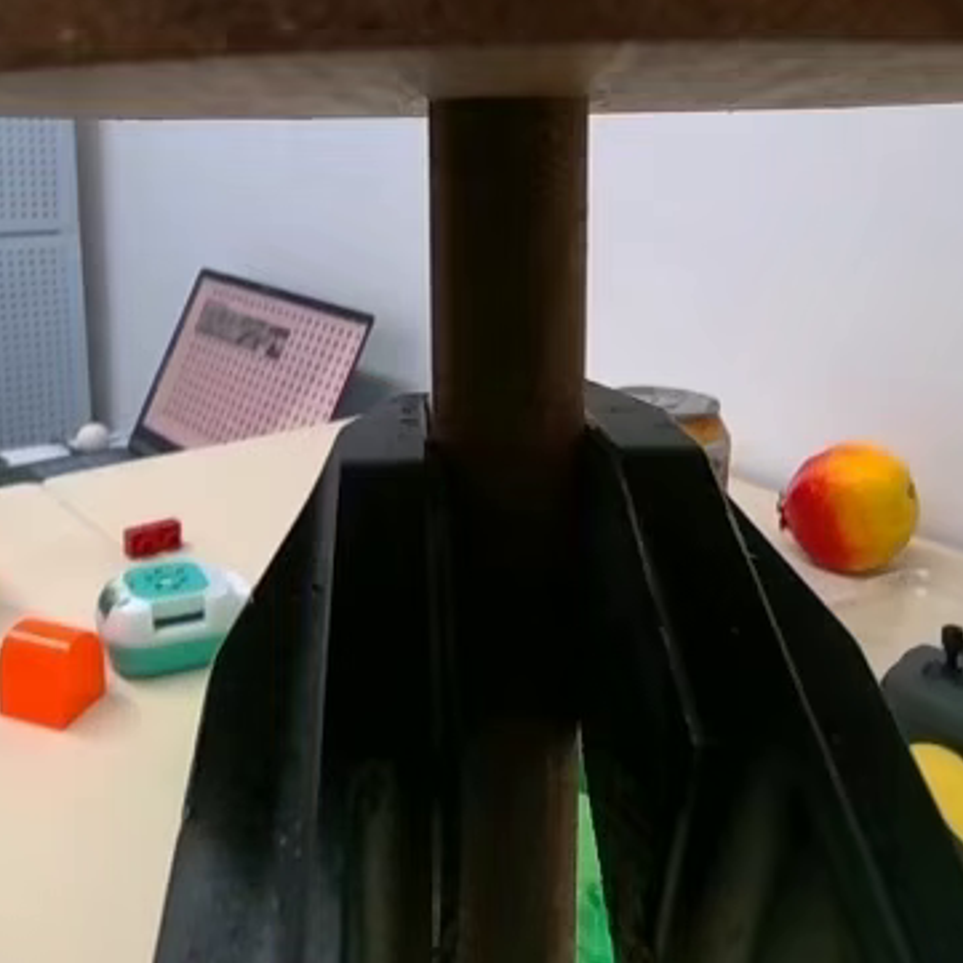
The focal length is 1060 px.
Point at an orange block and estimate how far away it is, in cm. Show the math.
Position in the image: (52, 673)
Endpoints: (50, 622), (50, 726)
Apparent size = 726 - 622 = 104 px
Actual size ≈ 4.3 cm
Distance from the camera = focal length * actual size / apparent size = 1060 * 4.3 / 104 = 43.8 cm
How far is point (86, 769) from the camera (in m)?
0.417
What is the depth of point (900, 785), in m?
0.058
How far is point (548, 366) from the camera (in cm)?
7.8
